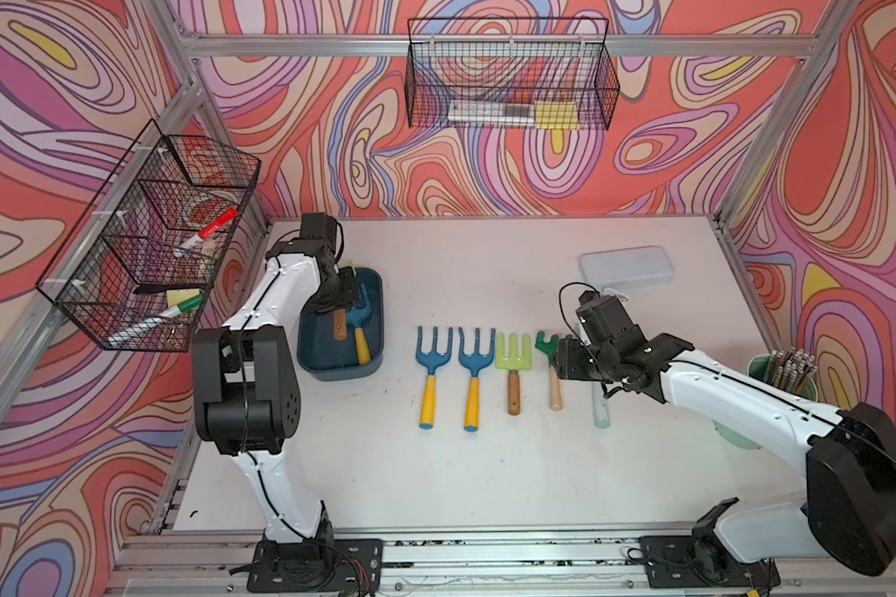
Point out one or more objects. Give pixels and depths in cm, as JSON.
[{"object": "blue fork yellow handle", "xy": [475, 361], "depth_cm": 98.2}, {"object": "translucent plastic lidded box", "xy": [621, 266], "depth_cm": 110.6}]
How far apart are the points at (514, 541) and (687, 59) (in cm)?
94.6
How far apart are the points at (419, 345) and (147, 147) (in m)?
0.60
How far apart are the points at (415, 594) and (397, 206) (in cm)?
83.0
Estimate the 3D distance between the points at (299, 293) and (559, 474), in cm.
54.0
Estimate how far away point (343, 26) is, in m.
0.91
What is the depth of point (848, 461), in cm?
42.8
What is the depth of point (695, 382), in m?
0.56
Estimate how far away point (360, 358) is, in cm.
96.2
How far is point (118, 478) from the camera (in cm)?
76.3
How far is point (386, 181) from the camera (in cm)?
118.9
